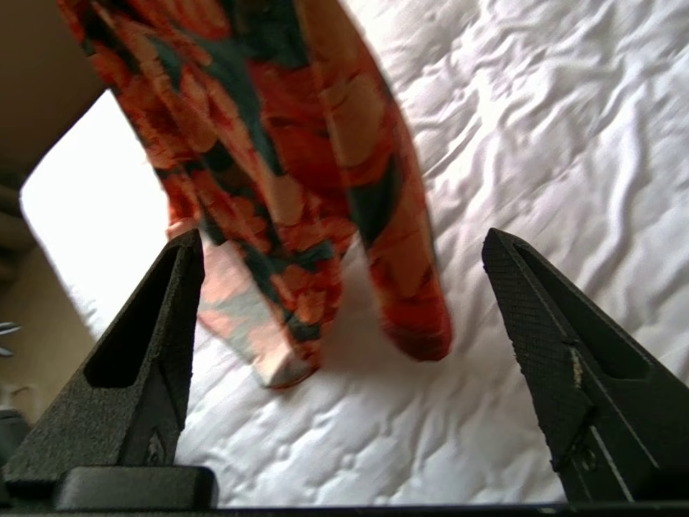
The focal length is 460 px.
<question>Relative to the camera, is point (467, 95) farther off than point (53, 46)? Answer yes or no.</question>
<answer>No.</answer>
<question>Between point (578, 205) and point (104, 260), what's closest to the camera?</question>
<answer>Point (578, 205).</answer>
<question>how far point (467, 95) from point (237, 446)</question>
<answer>59.9 cm.</answer>
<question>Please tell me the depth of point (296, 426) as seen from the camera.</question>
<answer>61.8 cm.</answer>
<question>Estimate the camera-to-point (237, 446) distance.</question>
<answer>62.8 cm.</answer>
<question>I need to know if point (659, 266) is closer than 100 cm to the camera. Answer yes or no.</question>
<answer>Yes.</answer>
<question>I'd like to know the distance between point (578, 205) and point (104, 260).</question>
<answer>72.5 cm.</answer>
